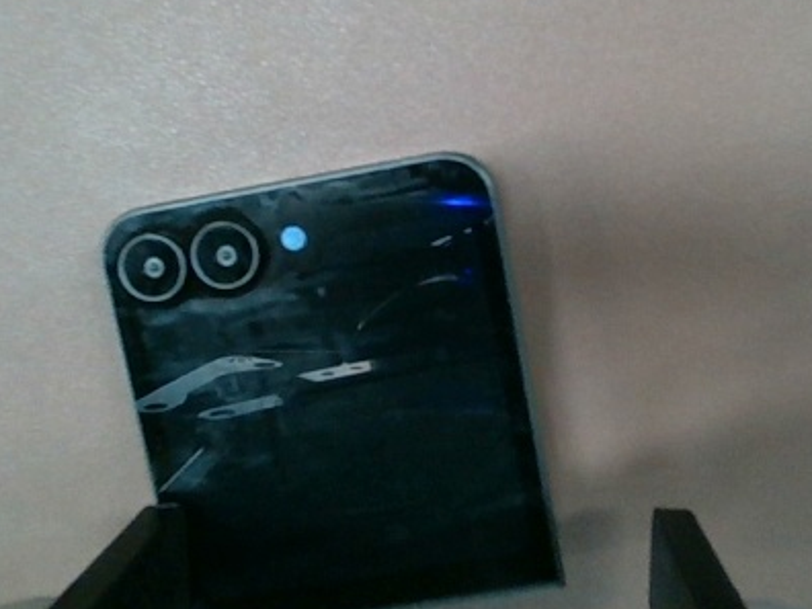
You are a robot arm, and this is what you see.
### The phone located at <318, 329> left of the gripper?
yes

